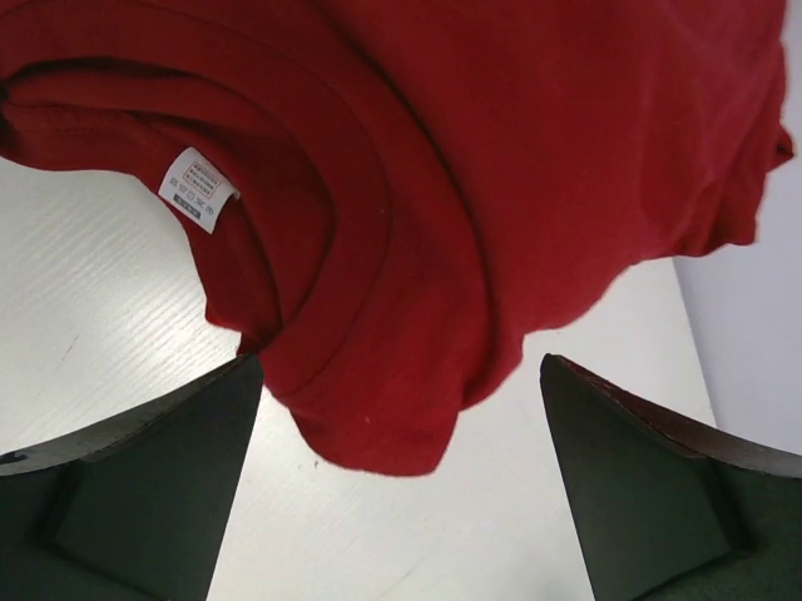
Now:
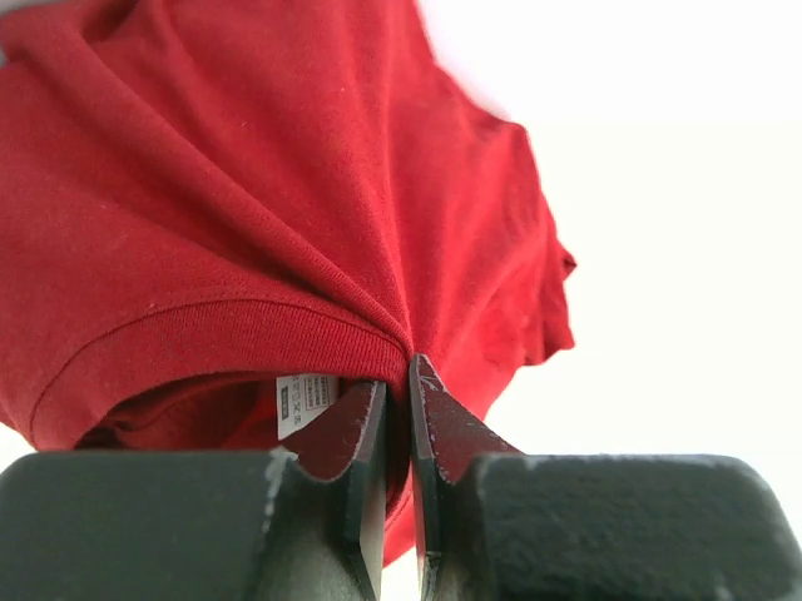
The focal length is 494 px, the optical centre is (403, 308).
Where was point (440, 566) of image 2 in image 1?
on the gripper
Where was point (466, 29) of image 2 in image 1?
out of view
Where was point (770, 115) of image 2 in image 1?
out of view
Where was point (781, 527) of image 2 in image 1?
on the gripper
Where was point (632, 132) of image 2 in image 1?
out of view
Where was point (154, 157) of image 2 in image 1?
out of view
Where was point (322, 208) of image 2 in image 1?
out of view
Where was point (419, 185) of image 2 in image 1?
out of view
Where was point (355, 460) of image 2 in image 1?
on the gripper
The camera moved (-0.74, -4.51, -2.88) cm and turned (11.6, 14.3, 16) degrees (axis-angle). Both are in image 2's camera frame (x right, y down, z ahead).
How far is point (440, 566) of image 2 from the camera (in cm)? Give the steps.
In image 1: it moves with the camera, so can't triangulate
Depth by eye ≈ 6.2 cm
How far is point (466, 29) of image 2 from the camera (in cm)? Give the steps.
In image 1: out of view, so can't triangulate
Depth by eye ≈ 39.5 cm
